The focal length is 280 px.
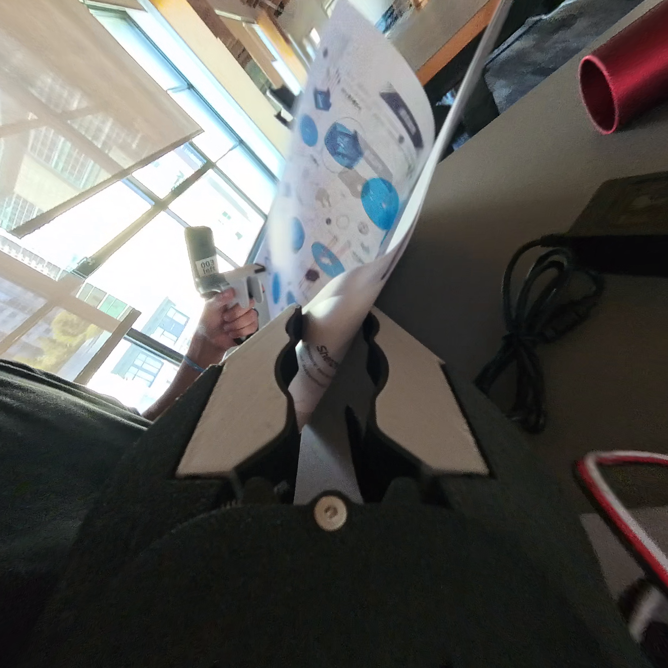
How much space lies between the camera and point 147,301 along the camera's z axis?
6.281 ft

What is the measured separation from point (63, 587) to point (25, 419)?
321 mm

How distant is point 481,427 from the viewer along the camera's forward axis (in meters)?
0.072

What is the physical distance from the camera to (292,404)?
0.257ft

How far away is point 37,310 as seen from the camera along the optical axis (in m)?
1.314

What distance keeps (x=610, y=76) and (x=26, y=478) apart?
0.533 meters

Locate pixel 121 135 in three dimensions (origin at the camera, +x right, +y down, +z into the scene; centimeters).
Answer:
(-154.1, -143.8, 203.4)

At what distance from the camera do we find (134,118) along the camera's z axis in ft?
7.259

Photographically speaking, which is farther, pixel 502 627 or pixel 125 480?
pixel 125 480

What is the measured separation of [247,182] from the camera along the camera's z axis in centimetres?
376.9

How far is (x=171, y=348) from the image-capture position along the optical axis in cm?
190.8

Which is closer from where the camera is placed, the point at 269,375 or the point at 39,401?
the point at 269,375

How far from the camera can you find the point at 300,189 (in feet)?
0.593

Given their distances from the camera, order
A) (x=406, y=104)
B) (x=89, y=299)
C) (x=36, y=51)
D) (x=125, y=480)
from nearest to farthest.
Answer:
(x=125, y=480) < (x=406, y=104) < (x=89, y=299) < (x=36, y=51)

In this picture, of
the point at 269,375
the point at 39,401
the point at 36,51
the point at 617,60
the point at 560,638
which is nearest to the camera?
the point at 560,638

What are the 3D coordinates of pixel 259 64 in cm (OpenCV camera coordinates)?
(-108.4, -393.8, 409.0)

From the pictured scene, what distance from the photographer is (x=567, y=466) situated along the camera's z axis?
13.6 cm

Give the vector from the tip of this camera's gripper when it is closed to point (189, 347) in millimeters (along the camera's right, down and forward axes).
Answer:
(-245, 37, 326)

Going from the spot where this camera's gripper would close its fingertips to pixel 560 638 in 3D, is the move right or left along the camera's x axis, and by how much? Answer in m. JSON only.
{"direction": "right", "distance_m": 0.032}

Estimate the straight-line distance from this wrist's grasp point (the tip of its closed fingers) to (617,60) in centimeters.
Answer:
26.7

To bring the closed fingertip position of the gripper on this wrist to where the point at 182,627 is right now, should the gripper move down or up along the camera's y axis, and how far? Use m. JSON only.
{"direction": "down", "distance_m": 0.056}

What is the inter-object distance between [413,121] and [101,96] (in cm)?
305.2

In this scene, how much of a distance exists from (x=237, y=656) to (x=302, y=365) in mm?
100

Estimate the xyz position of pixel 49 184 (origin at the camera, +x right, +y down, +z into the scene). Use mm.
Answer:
(-1524, -802, 1504)

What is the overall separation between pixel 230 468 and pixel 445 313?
0.731 feet

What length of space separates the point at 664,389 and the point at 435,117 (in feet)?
4.486

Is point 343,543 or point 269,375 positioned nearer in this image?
point 343,543
